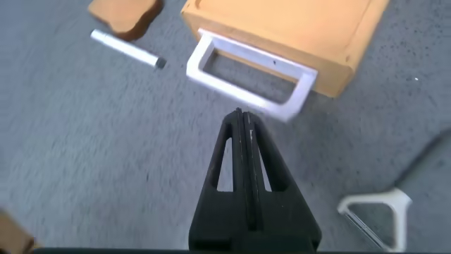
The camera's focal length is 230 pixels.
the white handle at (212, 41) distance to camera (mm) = 286
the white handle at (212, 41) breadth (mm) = 59
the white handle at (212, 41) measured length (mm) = 147
